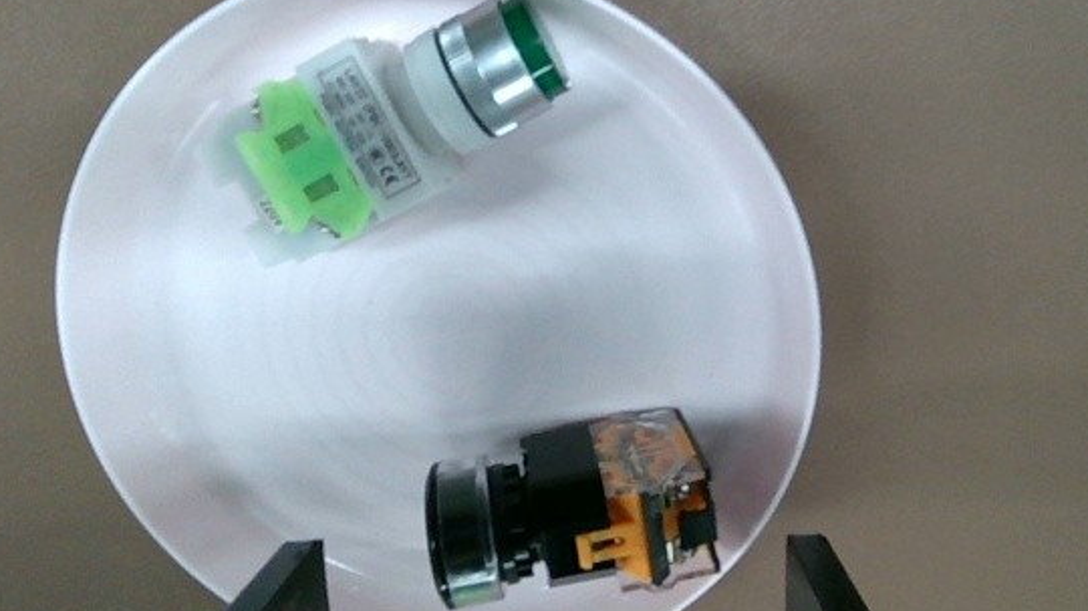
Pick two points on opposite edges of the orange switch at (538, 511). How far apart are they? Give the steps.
Actual size ~ 6.7 cm
Edge pixels: (426, 524), (711, 492)
Apparent size = sqrt((711 - 426)**2 + (524 - 492)**2) = 287 px
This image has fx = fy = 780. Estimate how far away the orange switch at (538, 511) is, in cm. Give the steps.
Depth = focal length * actual size / apparent size = 780 * 6.7 / 287 = 18.2 cm
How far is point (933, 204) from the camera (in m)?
0.194
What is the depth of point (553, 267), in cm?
20.1
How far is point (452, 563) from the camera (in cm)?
17.7
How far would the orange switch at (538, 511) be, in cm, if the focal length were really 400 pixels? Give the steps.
Depth = focal length * actual size / apparent size = 400 * 6.7 / 287 = 9.3 cm
